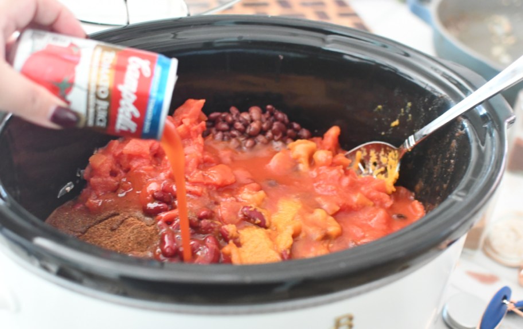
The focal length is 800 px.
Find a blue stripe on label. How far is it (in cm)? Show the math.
Position in the image: (156, 98)
Edges: (148, 137), (164, 56)
Apparent span = √((164 - 148)² + (137 - 56)²) = 83 px
Real span ≈ 4.9 cm
Depth = focal length × real span / apparent span = 800 × 4.9 / 83 = 47.2 cm
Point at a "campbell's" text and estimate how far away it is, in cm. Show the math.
Position in the image: (131, 94)
Edges: (123, 130), (139, 57)
Apparent span = √((139 - 123)² + (130 - 57)²) = 75 px
Real span ≈ 4.4 cm
Depth = focal length × real span / apparent span = 800 × 4.4 / 75 = 46.9 cm
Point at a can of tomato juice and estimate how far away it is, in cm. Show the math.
Position in the image: (101, 81)
Edges: (15, 46), (168, 108)
Apparent span = √((168 - 15)² + (108 - 46)²) = 165 px
Real span ≈ 9.6 cm
Depth = focal length × real span / apparent span = 800 × 9.6 / 165 = 46.5 cm
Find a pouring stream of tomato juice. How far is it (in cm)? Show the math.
Position in the image: (179, 175)
Edges: (167, 118), (189, 260)
Apparent span = √((189 - 167)² + (260 - 118)²) = 144 px
Real span ≈ 10.0 cm
Depth = focal length × real span / apparent span = 800 × 10.0 / 144 = 55.6 cm
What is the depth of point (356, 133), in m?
0.755
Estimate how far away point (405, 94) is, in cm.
69.1
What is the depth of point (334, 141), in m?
0.744
